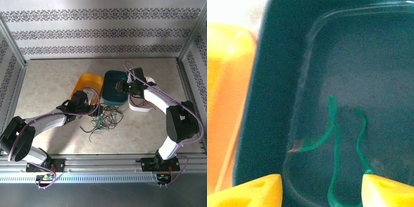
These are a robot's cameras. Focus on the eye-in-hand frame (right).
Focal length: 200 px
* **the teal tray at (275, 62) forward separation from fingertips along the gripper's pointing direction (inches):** 5.3
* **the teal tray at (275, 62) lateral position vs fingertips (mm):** left 46
